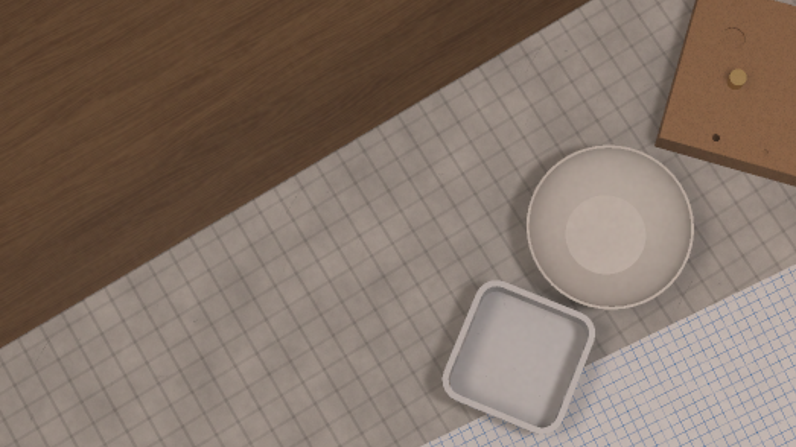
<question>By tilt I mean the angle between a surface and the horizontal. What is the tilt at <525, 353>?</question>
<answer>0°</answer>
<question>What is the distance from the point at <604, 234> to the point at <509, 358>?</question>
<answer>0.15 metres</answer>
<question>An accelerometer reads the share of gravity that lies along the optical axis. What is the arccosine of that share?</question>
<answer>12°</answer>
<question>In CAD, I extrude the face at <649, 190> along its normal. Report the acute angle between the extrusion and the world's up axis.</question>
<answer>42°</answer>
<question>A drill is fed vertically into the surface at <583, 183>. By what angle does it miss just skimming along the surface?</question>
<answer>51°</answer>
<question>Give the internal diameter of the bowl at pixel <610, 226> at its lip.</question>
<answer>0.15 metres</answer>
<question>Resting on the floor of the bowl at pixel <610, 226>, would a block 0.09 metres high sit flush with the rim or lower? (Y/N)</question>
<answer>N</answer>
